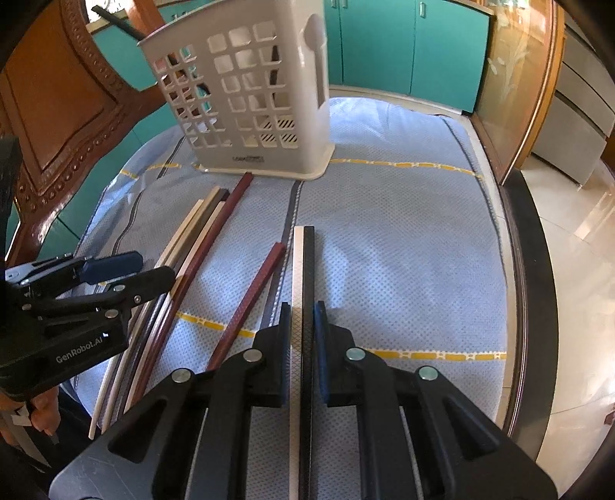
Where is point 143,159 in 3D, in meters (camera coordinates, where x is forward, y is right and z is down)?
(0.242, -0.211, -0.118)

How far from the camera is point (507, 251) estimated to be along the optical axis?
2.008 feet

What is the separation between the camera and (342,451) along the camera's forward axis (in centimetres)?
8.9

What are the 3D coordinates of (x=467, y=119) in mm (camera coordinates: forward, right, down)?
(1071, 1035, -825)

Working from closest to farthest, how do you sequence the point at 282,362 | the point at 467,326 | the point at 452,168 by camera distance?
the point at 282,362 < the point at 467,326 < the point at 452,168

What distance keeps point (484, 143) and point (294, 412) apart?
142.7 centimetres

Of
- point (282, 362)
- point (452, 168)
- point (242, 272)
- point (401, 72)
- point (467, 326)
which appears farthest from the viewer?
point (401, 72)

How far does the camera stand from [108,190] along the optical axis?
210 mm

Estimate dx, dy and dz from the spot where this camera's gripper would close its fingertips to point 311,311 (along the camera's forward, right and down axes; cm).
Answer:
(0.2, 0.3, -0.2)

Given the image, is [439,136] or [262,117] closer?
[262,117]

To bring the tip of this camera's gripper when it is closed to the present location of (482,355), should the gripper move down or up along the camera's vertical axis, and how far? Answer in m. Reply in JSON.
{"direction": "down", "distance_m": 0.026}

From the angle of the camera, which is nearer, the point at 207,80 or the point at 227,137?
the point at 207,80

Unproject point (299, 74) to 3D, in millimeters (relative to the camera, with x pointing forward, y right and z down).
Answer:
(120, -3, -111)

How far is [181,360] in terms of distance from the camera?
12.6cm

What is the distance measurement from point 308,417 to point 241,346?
0.186 feet

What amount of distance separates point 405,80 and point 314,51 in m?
1.440

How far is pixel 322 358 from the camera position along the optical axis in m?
0.081

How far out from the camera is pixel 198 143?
0.650 feet

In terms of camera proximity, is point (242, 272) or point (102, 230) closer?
point (242, 272)

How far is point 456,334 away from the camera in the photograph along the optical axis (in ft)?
0.368

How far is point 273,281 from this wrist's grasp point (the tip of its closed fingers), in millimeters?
34

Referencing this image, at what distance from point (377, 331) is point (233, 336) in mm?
84

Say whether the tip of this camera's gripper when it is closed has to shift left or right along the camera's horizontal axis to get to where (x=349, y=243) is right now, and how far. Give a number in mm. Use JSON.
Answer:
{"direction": "right", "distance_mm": 29}

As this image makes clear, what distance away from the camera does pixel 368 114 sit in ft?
0.792

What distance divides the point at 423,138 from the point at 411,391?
9.46 inches

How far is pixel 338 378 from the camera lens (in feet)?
0.234

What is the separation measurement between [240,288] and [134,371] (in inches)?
4.15
